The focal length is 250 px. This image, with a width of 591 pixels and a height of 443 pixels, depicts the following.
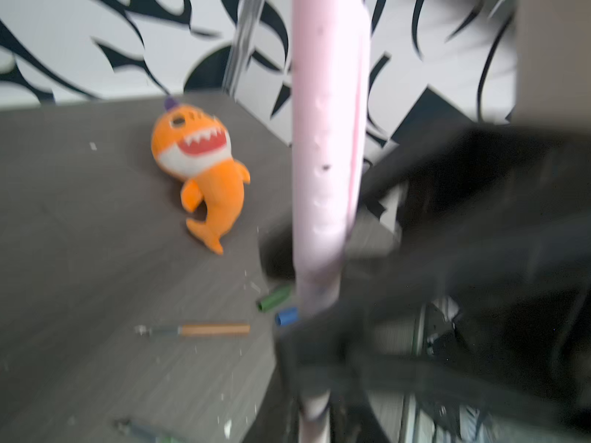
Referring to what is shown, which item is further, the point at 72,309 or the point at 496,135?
the point at 72,309

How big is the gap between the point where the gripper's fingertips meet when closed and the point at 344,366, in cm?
4.7

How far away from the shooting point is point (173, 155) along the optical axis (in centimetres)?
38.2

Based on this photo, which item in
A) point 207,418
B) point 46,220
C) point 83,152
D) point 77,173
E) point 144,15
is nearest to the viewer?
point 207,418

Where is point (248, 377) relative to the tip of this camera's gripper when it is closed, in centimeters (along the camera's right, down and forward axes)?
(-5.9, 12.3, 20.5)

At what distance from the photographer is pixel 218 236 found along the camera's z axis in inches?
15.14

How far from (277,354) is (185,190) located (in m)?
0.377

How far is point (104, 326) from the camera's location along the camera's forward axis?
0.277 m

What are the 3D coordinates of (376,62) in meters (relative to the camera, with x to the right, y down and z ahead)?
(0.189, -0.346, 0.551)

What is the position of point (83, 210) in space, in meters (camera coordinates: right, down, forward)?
(-0.273, -0.014, 0.342)

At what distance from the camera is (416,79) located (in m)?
0.525

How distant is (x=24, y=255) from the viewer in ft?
0.943

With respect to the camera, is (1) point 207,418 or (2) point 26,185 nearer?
(1) point 207,418

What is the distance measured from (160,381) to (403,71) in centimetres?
65.8

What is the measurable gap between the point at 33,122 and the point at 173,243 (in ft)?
0.905

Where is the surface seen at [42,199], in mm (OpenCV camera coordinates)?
(-312, -26, 330)

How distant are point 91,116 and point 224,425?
49.4 cm

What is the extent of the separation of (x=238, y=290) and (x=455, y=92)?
1.855 ft

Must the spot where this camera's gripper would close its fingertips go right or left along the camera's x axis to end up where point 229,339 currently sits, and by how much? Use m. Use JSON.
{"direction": "left", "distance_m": 0.086}

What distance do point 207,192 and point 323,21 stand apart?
38.4cm

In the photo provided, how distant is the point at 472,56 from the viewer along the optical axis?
46.0cm

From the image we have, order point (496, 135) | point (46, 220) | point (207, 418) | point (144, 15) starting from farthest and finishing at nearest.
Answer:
point (144, 15) → point (46, 220) → point (207, 418) → point (496, 135)

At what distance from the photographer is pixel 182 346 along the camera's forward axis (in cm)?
29.4

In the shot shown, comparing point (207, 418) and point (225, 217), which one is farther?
point (225, 217)

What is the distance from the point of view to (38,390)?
0.234 m

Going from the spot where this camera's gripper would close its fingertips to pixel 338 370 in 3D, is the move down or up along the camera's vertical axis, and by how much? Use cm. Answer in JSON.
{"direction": "up", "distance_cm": 1.7}

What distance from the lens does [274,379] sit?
7.4cm
